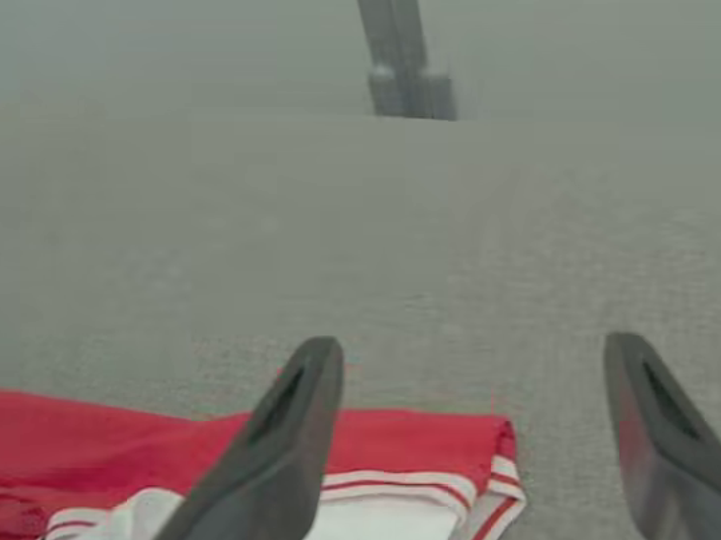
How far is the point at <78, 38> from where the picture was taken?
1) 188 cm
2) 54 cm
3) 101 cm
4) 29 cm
3
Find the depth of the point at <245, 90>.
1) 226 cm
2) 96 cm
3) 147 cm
2
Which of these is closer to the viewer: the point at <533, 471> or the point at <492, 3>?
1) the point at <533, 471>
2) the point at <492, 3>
1
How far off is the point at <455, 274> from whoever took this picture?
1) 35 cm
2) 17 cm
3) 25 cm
1
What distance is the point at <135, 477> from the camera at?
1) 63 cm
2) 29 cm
2
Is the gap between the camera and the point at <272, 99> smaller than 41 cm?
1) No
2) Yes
1
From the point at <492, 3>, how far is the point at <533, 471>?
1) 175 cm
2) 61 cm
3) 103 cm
2
